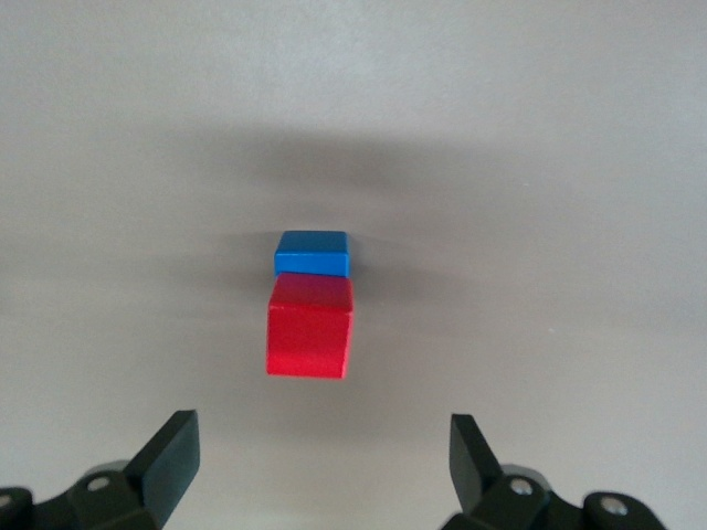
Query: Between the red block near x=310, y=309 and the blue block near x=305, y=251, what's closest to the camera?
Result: It looks like the red block is nearer.
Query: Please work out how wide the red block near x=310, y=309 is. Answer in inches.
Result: About 1.9 in, judging by the image.
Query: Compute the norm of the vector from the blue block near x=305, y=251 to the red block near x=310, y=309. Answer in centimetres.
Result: Roughly 5.8 cm.
